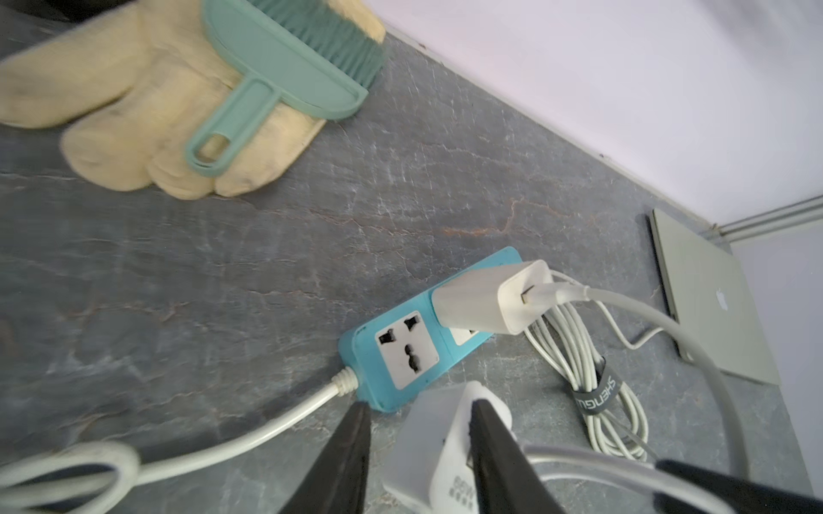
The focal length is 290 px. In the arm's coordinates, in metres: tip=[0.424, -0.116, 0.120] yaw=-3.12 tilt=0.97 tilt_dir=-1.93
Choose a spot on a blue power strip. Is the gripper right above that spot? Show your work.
Blue power strip: pixel (365, 356)
Spot straight below the gripper: (336, 402)
Error right in the picture ≈ 0.008 m
Error up in the picture ≈ 0.024 m
Picture right, in the arm's axes = (cos(yaw), sin(yaw)) = (cos(-3.12), sin(-3.12)) = (-1.000, -0.022)
Picture up, in the arm's axes = (-sin(yaw), cos(yaw)) = (0.022, -1.000)
Move = error right × picture right + error up × picture up = 0.008 × (-1.000, -0.022) + 0.024 × (0.022, -1.000) = (-0.007, -0.024) m
Target = tip + move = (0.424, -0.116) + (-0.007, -0.024) = (0.417, -0.140) m
Distance to move = √((-0.007)² + (-0.024)²) = 0.025 m
Lined up (within 0.02 m)? 0.025 ≥ 0.02, so no
